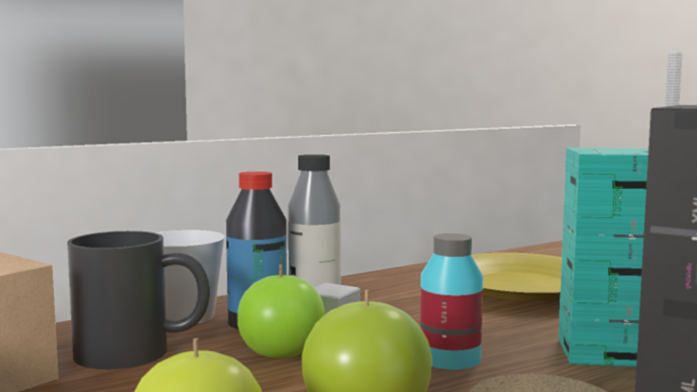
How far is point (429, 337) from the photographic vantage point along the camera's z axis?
61.5cm

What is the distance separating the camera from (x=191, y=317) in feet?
2.10

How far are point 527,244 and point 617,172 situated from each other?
0.88 m

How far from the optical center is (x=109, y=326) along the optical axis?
60.5cm

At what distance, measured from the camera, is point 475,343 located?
0.61 m

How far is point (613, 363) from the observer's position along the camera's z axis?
616 mm

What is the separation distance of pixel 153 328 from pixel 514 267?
450 millimetres

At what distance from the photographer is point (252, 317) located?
609 millimetres

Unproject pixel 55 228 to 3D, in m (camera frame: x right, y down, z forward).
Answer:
(-0.364, 0.040, 0.980)

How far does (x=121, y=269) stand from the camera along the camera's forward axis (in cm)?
60.1

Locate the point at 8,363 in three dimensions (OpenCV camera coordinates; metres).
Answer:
(-0.239, 0.118, 0.555)

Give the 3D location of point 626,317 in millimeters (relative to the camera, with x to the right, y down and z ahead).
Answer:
(216, 95, 609)

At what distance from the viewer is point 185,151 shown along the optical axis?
1.06 metres

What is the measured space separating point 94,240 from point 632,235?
431mm

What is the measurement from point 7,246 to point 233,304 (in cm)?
39.3

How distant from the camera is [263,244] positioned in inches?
27.33
